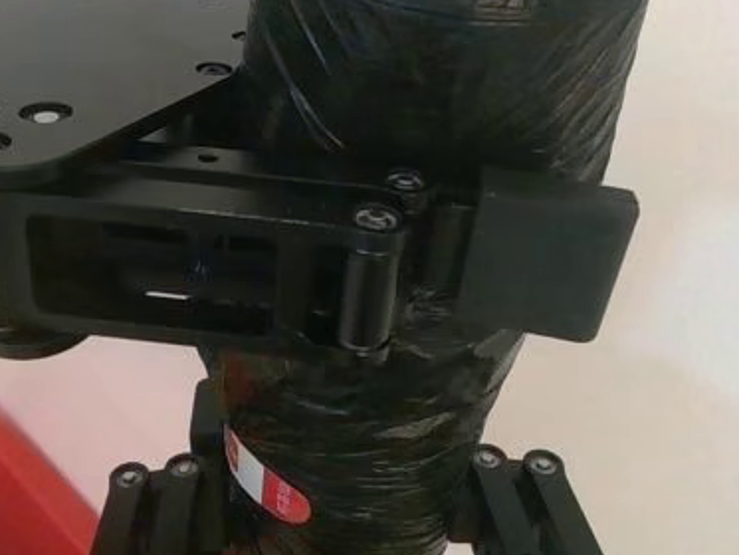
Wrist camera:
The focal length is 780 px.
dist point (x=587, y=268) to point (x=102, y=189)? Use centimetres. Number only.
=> 6.0
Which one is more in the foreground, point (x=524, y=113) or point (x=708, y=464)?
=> point (x=524, y=113)
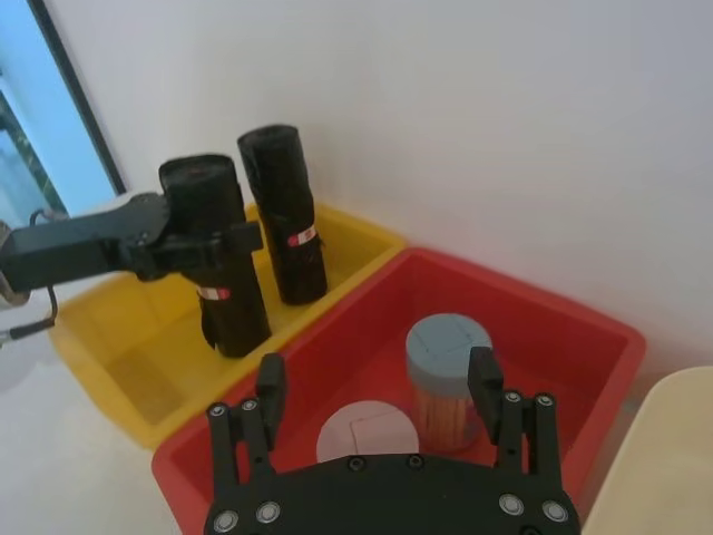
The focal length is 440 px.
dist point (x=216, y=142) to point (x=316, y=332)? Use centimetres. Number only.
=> 28.6
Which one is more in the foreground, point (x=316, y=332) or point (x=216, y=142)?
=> point (x=316, y=332)
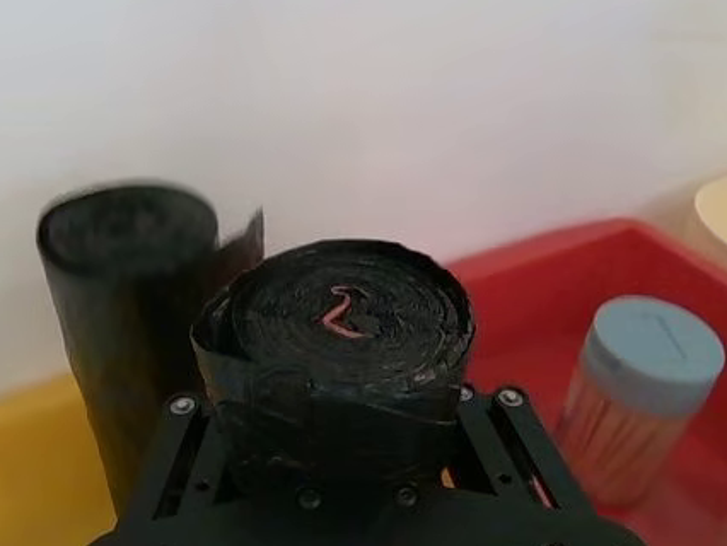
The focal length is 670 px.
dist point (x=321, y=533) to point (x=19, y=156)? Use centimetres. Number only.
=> 16.2
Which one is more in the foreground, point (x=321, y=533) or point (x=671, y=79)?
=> point (x=321, y=533)
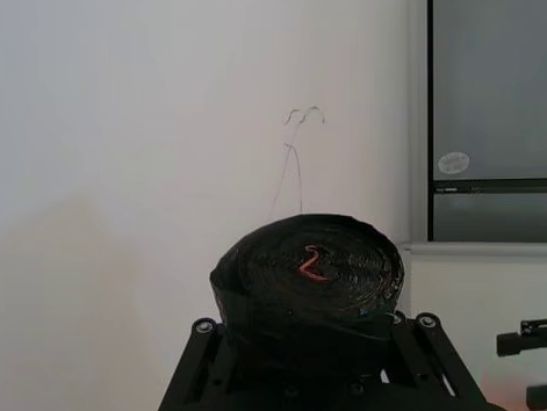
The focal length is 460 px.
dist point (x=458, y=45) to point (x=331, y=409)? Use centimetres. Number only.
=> 123.1
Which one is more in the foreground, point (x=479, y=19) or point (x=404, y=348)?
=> point (x=404, y=348)
